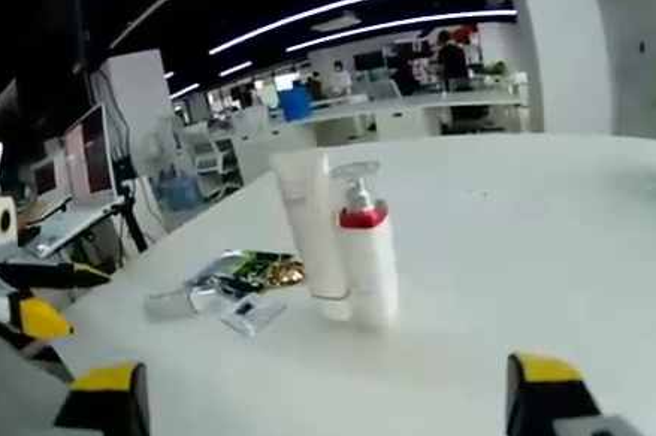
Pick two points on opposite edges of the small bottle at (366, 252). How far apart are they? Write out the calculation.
True size ≈ 4.7 cm
Edge pixels: (341, 255), (393, 249)
Size in pixels = √((393 - 341)² + (255 - 249)²) = 52 px
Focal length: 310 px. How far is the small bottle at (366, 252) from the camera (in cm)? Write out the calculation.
Distance = focal length · true size / size in pixels = 310 · 4.7 / 52 = 28.0 cm
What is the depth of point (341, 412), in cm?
22.2
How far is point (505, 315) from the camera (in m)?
0.271
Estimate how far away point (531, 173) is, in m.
0.583
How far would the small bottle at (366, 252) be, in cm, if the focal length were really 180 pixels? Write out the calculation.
Distance = focal length · true size / size in pixels = 180 · 4.7 / 52 = 16.3 cm
